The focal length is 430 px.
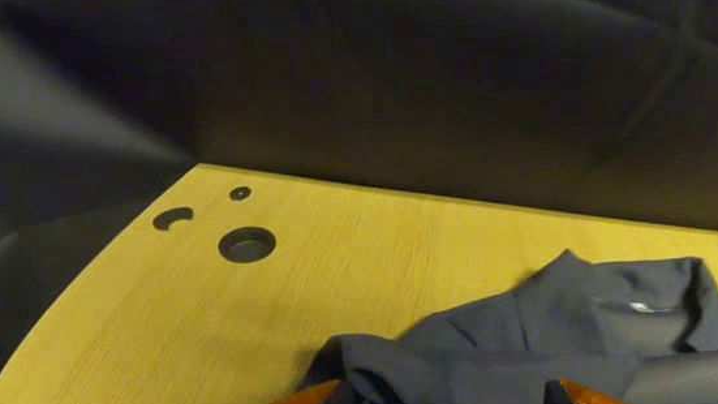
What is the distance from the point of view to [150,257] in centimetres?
36.4

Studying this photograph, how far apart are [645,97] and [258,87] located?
0.349 meters

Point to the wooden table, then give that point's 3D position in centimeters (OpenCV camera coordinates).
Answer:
[145, 336], at (-17.3, 11.5, 28.1)

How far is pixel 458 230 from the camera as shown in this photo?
0.397m

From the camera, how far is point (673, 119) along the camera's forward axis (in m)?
0.286

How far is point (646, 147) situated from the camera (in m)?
0.318

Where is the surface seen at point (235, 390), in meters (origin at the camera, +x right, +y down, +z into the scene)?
(-0.089, 0.138, 0.243)

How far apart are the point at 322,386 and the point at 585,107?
31.4 cm

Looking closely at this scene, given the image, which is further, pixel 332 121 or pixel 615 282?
pixel 332 121

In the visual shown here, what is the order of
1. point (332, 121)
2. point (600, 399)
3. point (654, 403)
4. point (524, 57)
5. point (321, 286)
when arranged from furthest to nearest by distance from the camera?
point (332, 121)
point (321, 286)
point (524, 57)
point (654, 403)
point (600, 399)

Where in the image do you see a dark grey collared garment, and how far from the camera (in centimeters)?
(534,336), 26.9 centimeters

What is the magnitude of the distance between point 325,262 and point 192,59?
0.250 meters

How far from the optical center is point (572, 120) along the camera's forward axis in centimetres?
32.1

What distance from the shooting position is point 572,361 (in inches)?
9.21

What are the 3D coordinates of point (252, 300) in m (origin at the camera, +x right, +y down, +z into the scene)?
(-0.089, 0.088, 0.320)

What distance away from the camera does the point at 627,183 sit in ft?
1.176

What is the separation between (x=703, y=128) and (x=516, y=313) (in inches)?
10.35

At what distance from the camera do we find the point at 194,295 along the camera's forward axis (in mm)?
324

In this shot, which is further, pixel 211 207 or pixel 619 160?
pixel 211 207
